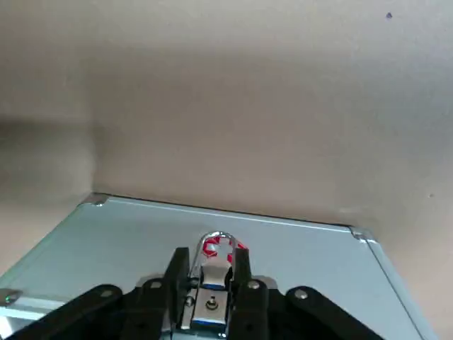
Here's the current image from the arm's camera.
[request] Aligning with the metal latch at (214, 293). Lateral correction? Vertical correction? (in cm)
[reply] 0.2 right; 0.8 down
